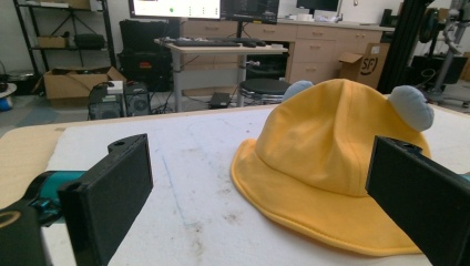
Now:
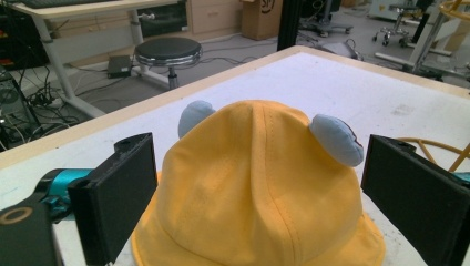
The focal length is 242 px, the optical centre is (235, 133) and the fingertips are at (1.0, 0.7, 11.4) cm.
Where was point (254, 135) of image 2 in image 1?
[342, 97]
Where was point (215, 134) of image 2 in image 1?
[311, 101]
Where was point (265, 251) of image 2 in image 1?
[336, 171]
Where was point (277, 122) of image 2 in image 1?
[362, 92]
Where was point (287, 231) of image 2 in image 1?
[357, 161]
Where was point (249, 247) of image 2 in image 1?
[324, 169]
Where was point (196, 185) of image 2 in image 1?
[290, 131]
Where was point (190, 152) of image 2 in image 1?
[290, 111]
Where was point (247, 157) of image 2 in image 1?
[333, 117]
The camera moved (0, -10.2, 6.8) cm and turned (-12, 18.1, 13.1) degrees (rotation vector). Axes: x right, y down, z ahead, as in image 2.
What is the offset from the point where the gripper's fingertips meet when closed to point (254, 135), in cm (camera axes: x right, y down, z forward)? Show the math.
Same point in image 1: (342, 97)
Lens distortion: small
With the camera's turn undone = (342, 97) rotated by (12, -18.1, -13.1) degrees = (247, 33)
Shift in y = 33 − 135 = -102 px
Pixels from centre = 33 − 133 = -100 px
Depth = (focal length × move down − pixels from centre × move ahead) / shift = (242 × (-10.2) − (-100) × 6.8) / (-102) = (-2468.4 − (-680)) / (-102) = -1788.4 / (-102) = 17.5 cm
Right of the camera = (x − centre x) × depth / focal length = (254 − 235) × 17.5 / 242 = 1.4 cm
Down from the camera = (y − centre y) × depth / focal length = (135 − 133) × 17.5 / 242 = 0.1 cm
Offset = (right, down, depth) − fingertips = (1.4, 0.1, 17.5) − (1.0, 0.7, 11.4) = (0.4, -0.6, 6.1) cm
Is that point where the fingertips would close? no
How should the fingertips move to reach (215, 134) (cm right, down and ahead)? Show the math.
Same point in image 1: (311, 101)
Lens distortion: small
With the camera's turn undone = (311, 101) rotated by (12, -18.1, -13.1) degrees = (219, 42)
Shift in y = 42 − 134 = -92 px
Pixels from centre = 42 − 133 = -91 px
Depth = (focal length × move down − pixels from centre × move ahead) / shift = (242 × (-10.2) − (-91) × 6.8) / (-92) = (-2468.4 − (-618.8)) / (-92) = -1849.6 / (-92) = 20.1 cm
Right of the camera = (x − centre x) × depth / focal length = (215 − 235) × 20.1 / 242 = -1.7 cm
Down from the camera = (y − centre y) × depth / focal length = (134 − 133) × 20.1 / 242 = 0.1 cm
Offset = (right, down, depth) − fingertips = (-1.7, 0.1, 20.1) − (1.0, 0.7, 11.4) = (-2.7, -0.6, 8.7) cm
Is that point where the fingertips would close? no
